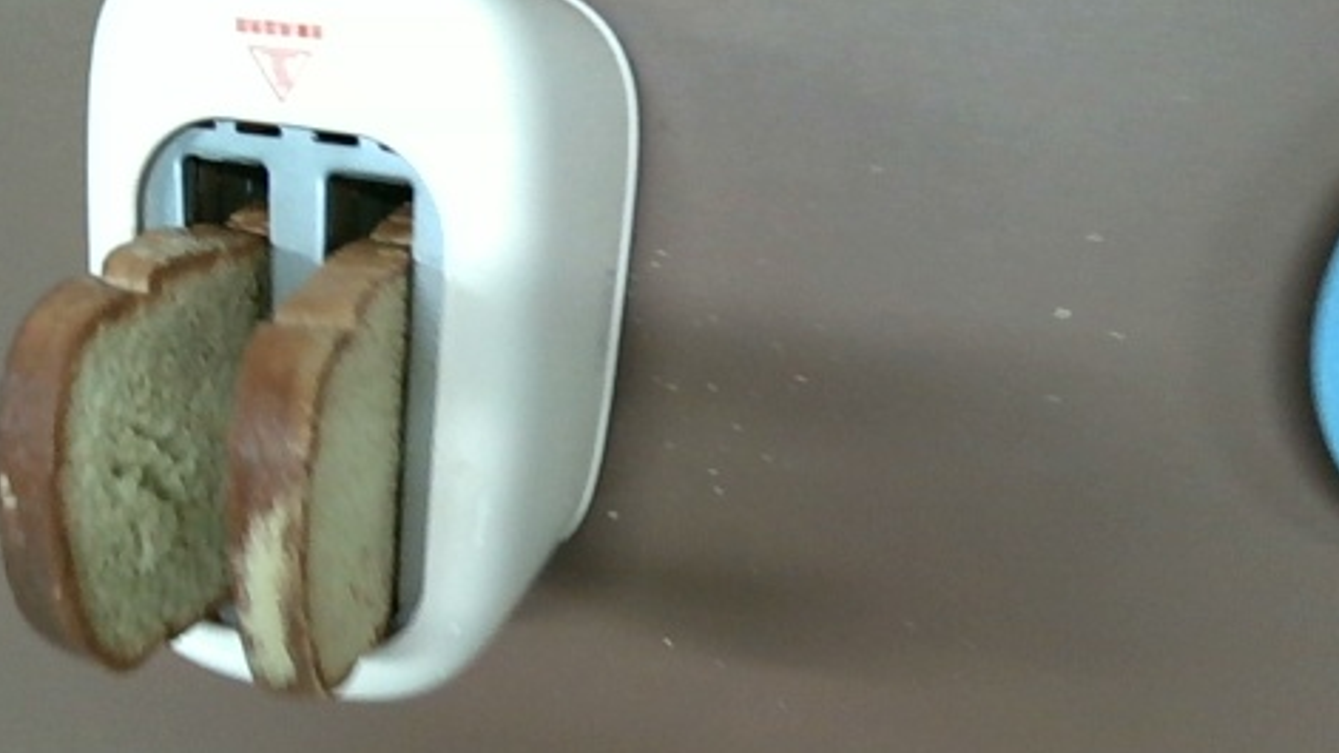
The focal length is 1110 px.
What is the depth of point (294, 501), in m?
0.24
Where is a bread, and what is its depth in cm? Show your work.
Pixel: (120, 370)
Edges: (91, 655), (146, 235)
Apparent size = √((146 − 91)² + (655 − 235)²) = 424 px
Real size ≈ 10.6 cm
Depth = focal length × real size ÷ apparent size = 1110 × 10.6 ÷ 424 = 27.8 cm
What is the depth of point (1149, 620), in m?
0.46
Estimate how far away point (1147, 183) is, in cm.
40.4
